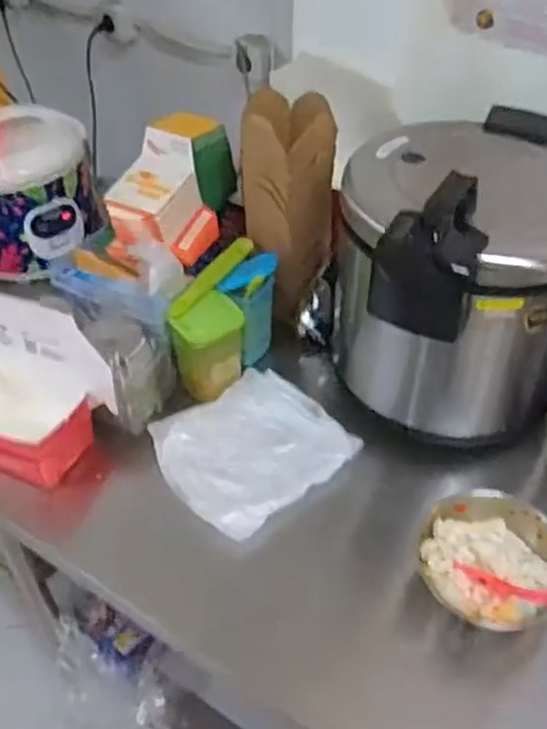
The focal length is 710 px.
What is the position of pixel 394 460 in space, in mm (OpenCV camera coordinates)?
(223, 178, 1285)

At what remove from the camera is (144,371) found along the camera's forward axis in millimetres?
1087

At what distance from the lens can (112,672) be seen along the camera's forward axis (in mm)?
1367

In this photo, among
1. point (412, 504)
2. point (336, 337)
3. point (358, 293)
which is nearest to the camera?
point (358, 293)

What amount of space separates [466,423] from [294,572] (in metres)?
0.432

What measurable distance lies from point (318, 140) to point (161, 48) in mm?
857

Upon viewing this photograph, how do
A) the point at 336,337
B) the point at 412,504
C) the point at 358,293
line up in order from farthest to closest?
the point at 412,504 → the point at 336,337 → the point at 358,293

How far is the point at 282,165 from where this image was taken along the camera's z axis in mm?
1063

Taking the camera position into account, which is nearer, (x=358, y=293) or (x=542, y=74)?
(x=358, y=293)

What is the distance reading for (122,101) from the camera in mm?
1800

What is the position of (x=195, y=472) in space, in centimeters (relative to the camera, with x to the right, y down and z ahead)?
(-11.2, 15.9, 103.1)

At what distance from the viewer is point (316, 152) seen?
1.070m

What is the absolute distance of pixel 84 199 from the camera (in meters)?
1.301

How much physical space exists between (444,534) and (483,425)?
0.858 ft

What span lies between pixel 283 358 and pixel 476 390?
1.097 ft

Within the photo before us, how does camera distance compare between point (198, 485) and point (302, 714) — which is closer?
point (198, 485)

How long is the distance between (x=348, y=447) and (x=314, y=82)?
1.991 feet

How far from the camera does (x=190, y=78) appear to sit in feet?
5.855

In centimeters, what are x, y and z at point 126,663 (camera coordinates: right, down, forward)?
(-29.0, 59.4, 138.3)

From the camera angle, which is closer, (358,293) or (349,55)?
(358,293)

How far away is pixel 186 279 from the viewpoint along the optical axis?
1.083 m

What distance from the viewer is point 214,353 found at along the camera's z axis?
1.093m

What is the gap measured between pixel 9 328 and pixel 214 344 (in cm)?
29.2
